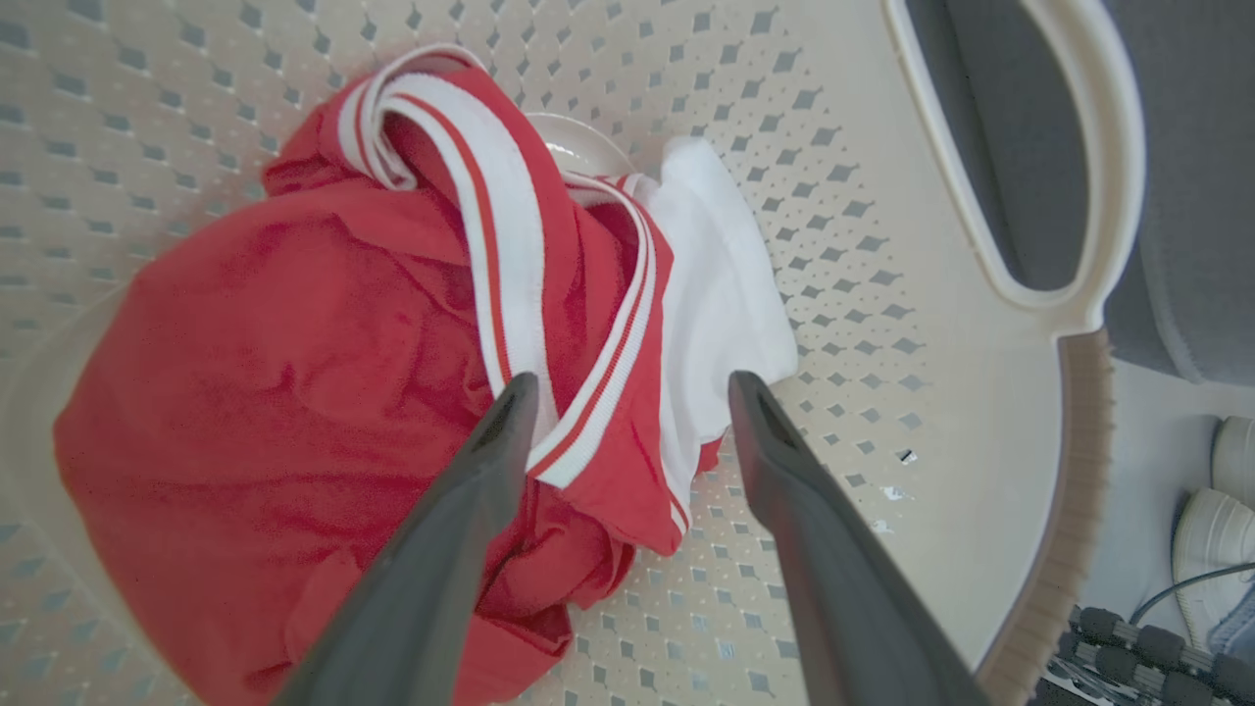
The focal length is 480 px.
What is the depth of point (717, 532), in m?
0.174
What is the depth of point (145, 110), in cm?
11.5
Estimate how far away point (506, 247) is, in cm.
13.4
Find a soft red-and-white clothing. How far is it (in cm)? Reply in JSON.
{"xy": [294, 373], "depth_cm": 15.2}
